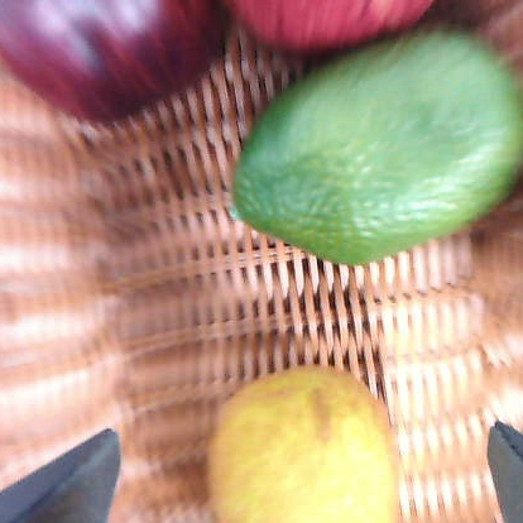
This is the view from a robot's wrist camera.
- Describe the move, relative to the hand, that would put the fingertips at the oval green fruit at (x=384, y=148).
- Head 0.02 m to the right, 0.06 m up and 0.04 m forward.
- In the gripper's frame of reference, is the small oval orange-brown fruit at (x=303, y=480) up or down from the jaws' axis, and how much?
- The gripper's vertical error to the small oval orange-brown fruit at (x=303, y=480), expressed in its own frame, is 0.03 m down.
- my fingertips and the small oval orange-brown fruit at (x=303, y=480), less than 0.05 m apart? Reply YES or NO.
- YES
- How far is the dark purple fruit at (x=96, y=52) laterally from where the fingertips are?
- I'd say 0.06 m to the left.
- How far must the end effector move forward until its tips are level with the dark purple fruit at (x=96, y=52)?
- Something like 0.06 m.
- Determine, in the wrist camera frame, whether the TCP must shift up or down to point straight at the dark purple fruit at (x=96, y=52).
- Nudge it up.
